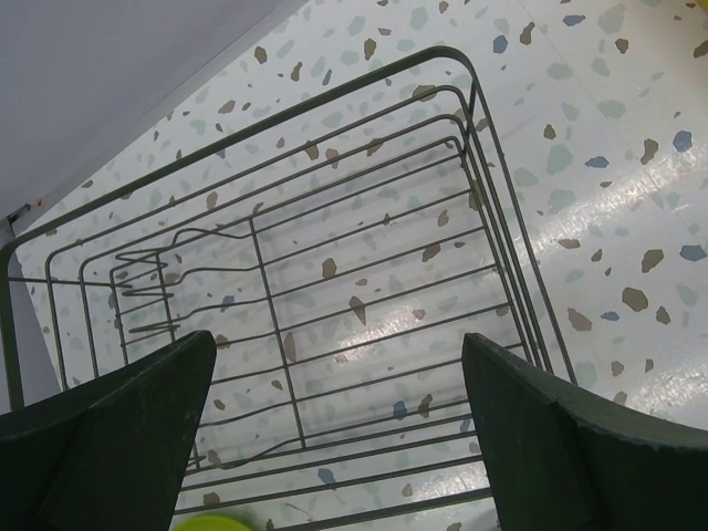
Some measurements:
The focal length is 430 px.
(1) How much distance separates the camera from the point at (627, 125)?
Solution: 32.2 centimetres
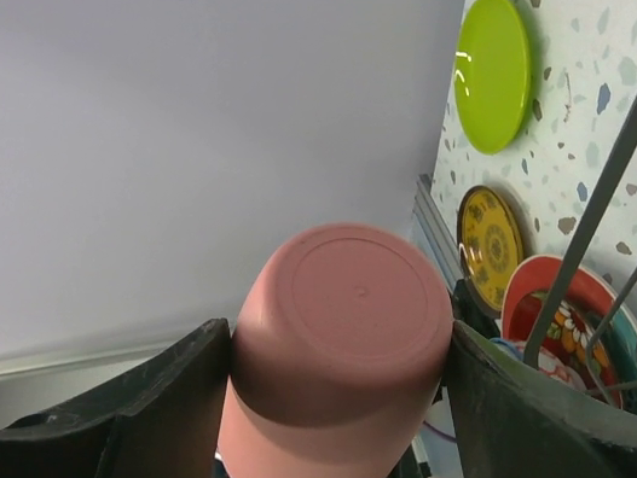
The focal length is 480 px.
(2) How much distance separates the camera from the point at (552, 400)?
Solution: 7.6 centimetres
